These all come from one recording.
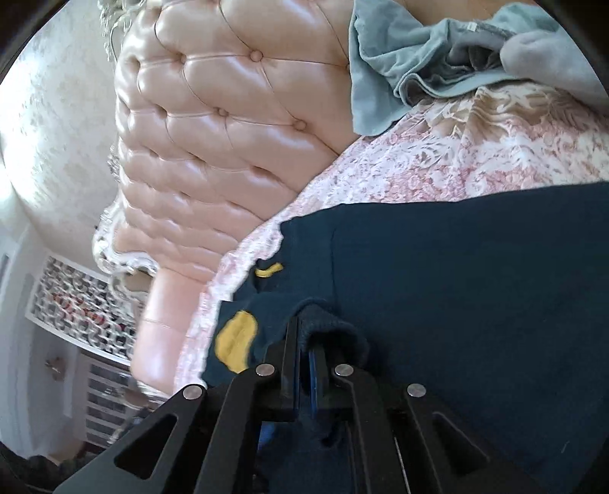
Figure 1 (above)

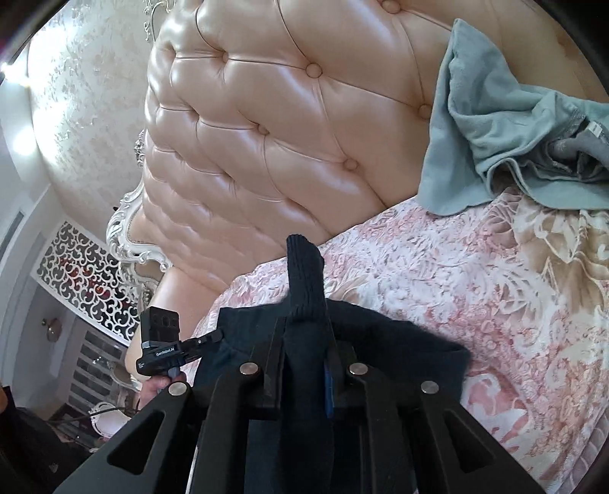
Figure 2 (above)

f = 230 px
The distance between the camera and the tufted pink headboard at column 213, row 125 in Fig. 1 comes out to 358 millimeters.
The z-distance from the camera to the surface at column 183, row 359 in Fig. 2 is 278 millimeters.
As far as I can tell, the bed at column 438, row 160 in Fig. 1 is 142 millimeters from the camera.
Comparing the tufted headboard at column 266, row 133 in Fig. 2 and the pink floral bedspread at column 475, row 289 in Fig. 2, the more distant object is the tufted headboard.
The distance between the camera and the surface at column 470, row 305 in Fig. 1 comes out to 85 millimeters.
